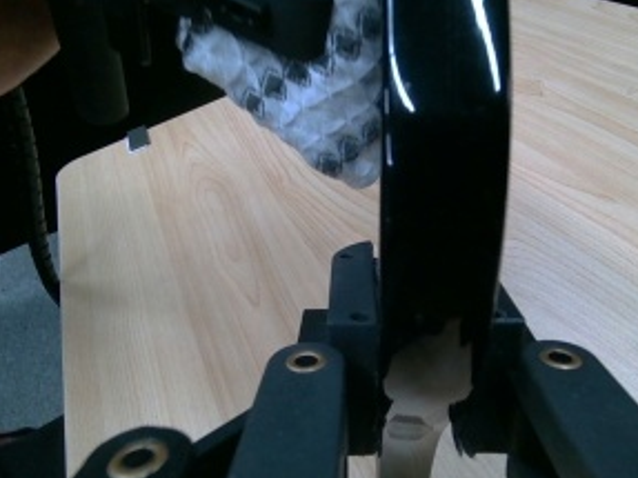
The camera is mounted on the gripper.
Need to know if the surface at (267, 265) is further from the camera than the surface at (25, 38).
1: Yes
2: No
-> 1
Between the surface at (383, 414) and the surface at (496, 98), which is at greater depth?
1: the surface at (496, 98)
2: the surface at (383, 414)
-> 2
What's the depth to the surface at (572, 145)?
1: 91.5 centimetres
2: 56.0 centimetres
3: 149.5 centimetres
4: 34.3 centimetres
-> 4
